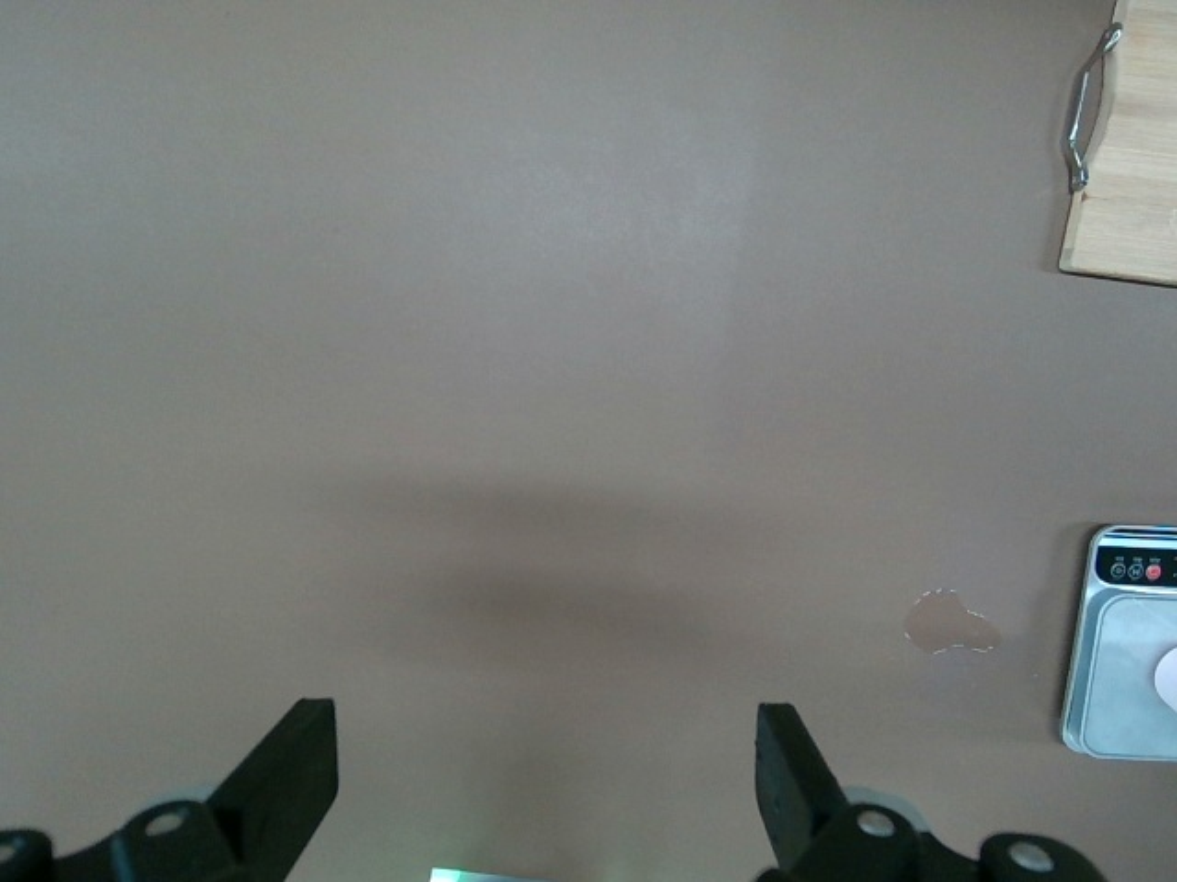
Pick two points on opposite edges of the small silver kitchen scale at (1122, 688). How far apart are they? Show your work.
Actual size ≈ 19.5 cm
Edge pixels: (1119, 526), (1119, 757)
Apparent size = 757 - 526 = 231 px
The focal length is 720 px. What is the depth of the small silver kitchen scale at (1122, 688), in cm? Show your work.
Depth = focal length · actual size / apparent size = 720 · 19.5 / 231 = 60.8 cm
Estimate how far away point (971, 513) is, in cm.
59.3
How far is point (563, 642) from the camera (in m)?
0.615
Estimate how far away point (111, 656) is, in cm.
62.1
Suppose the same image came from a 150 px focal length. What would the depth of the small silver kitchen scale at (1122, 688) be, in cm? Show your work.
Depth = focal length · actual size / apparent size = 150 · 19.5 / 231 = 12.7 cm
